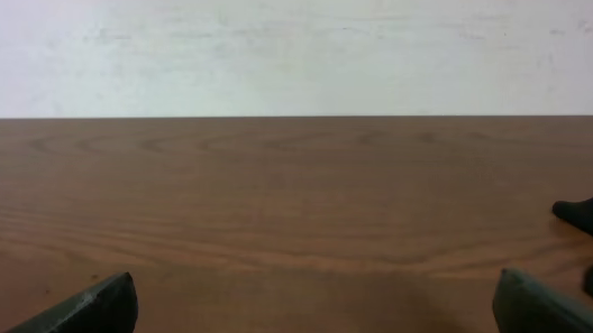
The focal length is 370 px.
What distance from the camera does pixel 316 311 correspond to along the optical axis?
28.5 cm

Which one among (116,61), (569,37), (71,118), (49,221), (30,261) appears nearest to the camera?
(30,261)

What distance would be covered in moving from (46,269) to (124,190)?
13.1cm

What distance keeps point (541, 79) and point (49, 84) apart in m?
0.80

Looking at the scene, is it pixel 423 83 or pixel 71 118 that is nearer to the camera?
pixel 423 83

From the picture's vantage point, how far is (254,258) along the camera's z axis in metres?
0.34

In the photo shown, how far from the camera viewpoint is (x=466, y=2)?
1.588 feet

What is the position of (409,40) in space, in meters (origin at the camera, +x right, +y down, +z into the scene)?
(0.164, -0.182, 0.520)

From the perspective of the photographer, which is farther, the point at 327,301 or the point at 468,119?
the point at 468,119

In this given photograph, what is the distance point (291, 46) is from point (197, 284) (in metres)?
0.38

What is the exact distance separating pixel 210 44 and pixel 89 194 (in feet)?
0.92

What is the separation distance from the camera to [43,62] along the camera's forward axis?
634 millimetres

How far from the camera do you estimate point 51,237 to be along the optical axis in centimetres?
39.0

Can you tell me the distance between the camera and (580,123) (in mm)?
521

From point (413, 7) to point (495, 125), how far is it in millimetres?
215

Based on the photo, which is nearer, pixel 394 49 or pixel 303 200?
pixel 303 200

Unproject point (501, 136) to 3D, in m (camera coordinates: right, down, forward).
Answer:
(0.293, -0.043, 0.506)

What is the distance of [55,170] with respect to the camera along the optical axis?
51.4 cm

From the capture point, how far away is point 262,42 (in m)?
0.56

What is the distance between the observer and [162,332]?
280mm

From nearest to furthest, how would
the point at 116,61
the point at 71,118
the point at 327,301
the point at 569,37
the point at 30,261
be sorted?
the point at 327,301 < the point at 30,261 < the point at 569,37 < the point at 116,61 < the point at 71,118

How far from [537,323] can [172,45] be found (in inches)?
23.93

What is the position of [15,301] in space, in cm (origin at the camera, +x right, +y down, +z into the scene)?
(-23.9, 11.5, 31.8)
